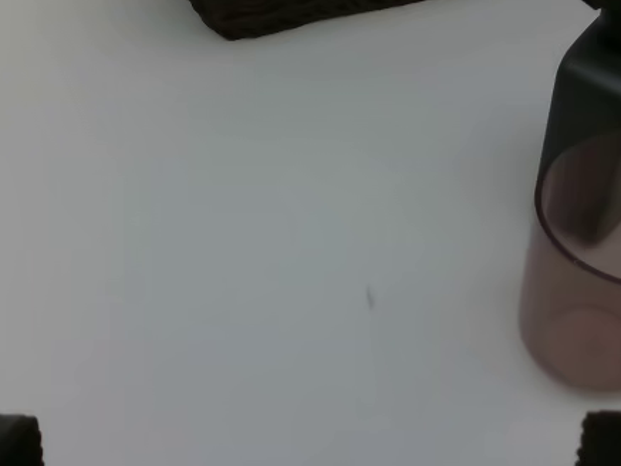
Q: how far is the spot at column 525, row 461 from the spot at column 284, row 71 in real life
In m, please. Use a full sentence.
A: The estimated distance from the spot at column 525, row 461 to the spot at column 284, row 71 is 0.247 meters.
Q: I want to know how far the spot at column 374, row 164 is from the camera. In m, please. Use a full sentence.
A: The range from the camera to the spot at column 374, row 164 is 0.445 meters.
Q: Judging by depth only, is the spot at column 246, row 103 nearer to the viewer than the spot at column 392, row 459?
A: no
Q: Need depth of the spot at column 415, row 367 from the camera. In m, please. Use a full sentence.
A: The spot at column 415, row 367 has a depth from the camera of 0.378 meters.
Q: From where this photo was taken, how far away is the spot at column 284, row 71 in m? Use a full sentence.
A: The camera sees the spot at column 284, row 71 at a depth of 0.487 meters.
